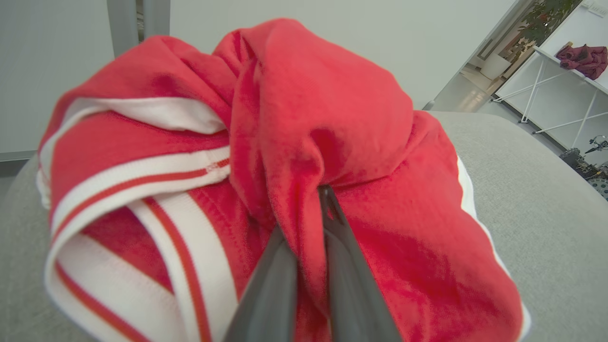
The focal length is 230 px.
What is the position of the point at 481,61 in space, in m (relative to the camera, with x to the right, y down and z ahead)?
(2.476, -1.798, 3.154)

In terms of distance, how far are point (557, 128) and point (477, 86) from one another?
1.041 metres

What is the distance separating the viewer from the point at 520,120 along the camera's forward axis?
7.607ft

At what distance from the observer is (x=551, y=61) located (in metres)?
2.110

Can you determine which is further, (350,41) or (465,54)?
(465,54)

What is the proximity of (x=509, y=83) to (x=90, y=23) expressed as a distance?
3490mm

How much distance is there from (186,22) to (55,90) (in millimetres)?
237

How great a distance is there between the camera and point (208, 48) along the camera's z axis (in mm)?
409

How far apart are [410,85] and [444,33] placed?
15.7cm

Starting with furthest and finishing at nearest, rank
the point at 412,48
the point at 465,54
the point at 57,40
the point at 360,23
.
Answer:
the point at 465,54, the point at 412,48, the point at 360,23, the point at 57,40

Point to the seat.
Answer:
[536,190]

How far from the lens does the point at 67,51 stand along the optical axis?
320 millimetres

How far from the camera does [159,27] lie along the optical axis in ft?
1.172

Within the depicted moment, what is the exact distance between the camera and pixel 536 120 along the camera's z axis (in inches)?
91.15

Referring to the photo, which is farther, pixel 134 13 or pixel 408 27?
pixel 408 27

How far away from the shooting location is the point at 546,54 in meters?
2.060

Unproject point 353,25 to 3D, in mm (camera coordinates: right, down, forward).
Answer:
(105, -358, 499)

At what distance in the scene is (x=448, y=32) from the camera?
0.631m
